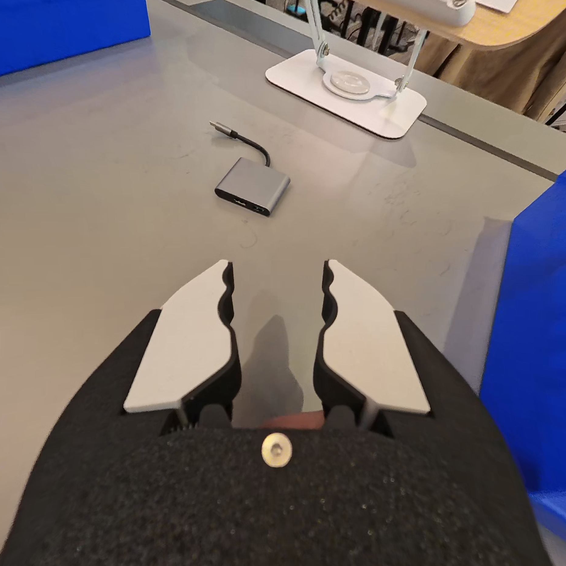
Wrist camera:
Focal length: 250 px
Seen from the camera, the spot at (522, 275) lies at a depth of 207 millimeters.
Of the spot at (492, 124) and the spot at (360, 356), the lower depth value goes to the spot at (360, 356).
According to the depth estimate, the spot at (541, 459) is 115 millimeters from the camera.
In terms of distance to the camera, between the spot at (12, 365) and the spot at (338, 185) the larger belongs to the spot at (338, 185).
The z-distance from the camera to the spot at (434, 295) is 216 millimeters.
